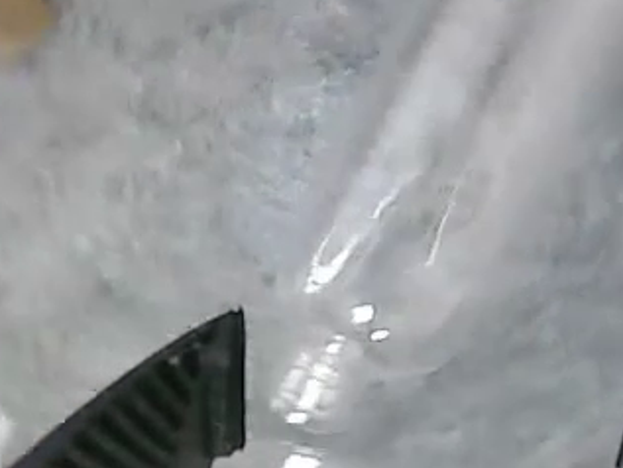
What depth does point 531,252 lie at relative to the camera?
0.189 metres

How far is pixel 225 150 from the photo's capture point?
0.199m

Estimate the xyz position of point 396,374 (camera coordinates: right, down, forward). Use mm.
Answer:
(19, 31, 198)

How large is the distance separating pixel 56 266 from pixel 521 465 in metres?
0.116

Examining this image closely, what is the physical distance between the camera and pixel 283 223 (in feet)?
0.653

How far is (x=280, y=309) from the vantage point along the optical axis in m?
0.202

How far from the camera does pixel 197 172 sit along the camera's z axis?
0.661 ft

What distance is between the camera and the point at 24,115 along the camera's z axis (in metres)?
0.208

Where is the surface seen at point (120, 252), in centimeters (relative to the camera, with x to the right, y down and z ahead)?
(-4.4, 0.4, 20.8)

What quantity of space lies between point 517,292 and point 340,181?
0.045 meters

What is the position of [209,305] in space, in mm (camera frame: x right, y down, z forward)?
(-24, 16, 205)

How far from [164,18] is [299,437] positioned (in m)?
0.100

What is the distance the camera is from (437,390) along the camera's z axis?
19.7 cm

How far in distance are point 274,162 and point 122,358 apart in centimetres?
6.0

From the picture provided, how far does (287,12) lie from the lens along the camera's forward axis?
19.2 centimetres

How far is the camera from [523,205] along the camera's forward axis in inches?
7.40

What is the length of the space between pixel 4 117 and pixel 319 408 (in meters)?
0.100
